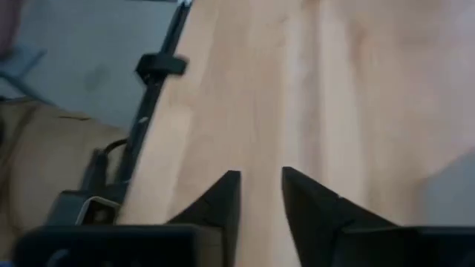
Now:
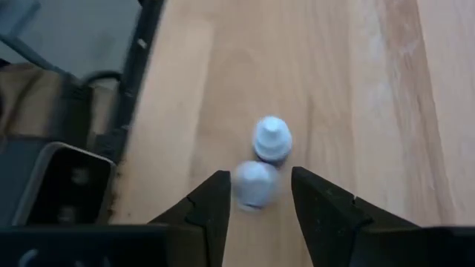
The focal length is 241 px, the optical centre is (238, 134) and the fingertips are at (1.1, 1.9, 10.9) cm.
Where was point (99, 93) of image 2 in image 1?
[111, 156]
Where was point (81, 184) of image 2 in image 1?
[99, 220]
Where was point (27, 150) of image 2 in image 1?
[75, 201]
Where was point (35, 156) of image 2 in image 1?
[81, 205]
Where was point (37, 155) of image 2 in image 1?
[82, 205]
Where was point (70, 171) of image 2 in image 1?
[93, 213]
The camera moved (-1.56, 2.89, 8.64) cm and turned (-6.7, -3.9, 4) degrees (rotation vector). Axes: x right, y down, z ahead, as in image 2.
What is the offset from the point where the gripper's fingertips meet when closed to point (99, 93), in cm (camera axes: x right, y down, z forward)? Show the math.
Same point in image 1: (111, 156)
Lens distortion: small
Corrected for the turn = (111, 156) rotated by (6.7, 3.9, -4) degrees = (133, 135)
Shift in y = 135 - 93 = 42 px
Pixels from centre = 135 - 134 = 1 px
Depth = (focal length × move down - pixels from centre × move ahead) / shift = (241 × 2.89 - 1 × 8.64) / 42 = (696.49 - 8.64) / 42 = 687.85 / 42 = 16.4 cm
Right of the camera = (x - centre x) × depth / focal length = (99 - 238) × 16.4 / 241 = -9.5 cm
Down from the camera = (y - centre y) × depth / focal length = (93 - 134) × 16.4 / 241 = -2.8 cm
Offset = (right, down, depth) - fingertips = (-9.5, -2.8, 16.4) - (1.1, 1.9, 10.9) = (-10.6, -4.7, 5.5) cm
Between the fingers? no
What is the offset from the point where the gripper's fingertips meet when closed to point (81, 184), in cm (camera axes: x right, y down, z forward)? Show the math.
Same point in image 1: (99, 220)
Lens distortion: small
Corrected for the turn = (99, 220) rotated by (6.7, 3.9, -4) degrees = (129, 195)
Shift in x = 129 - 81 = 48 px
Pixels from centre = 129 - 238 = -109 px
Depth = (focal length × move right - pixels from centre × move ahead) / shift = (241 × (-1.56) - (-109) × 8.64) / 48 = (-375.96 - (-941.76)) / 48 = 565.8 / 48 = 11.8 cm
Right of the camera = (x - centre x) × depth / focal length = (81 - 238) × 11.8 / 241 = -7.7 cm
Down from the camera = (y - centre y) × depth / focal length = (184 - 134) × 11.8 / 241 = 2.4 cm
Offset = (right, down, depth) - fingertips = (-7.7, 2.4, 11.8) - (1.1, 1.9, 10.9) = (-8.8, 0.5, 0.9) cm
Between the fingers? no
